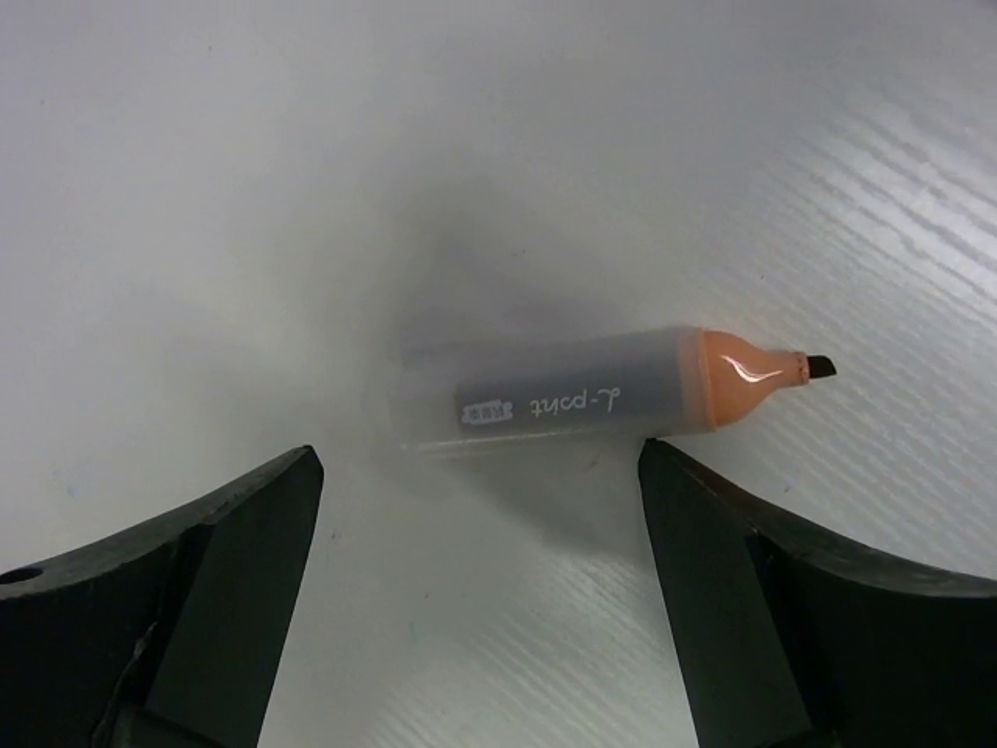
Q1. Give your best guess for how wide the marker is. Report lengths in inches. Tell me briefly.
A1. Roughly 0.9 in.

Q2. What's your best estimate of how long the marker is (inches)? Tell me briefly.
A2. Best guess, 4.3 in.

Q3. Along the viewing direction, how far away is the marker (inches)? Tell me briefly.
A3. 5.6 in from the camera.

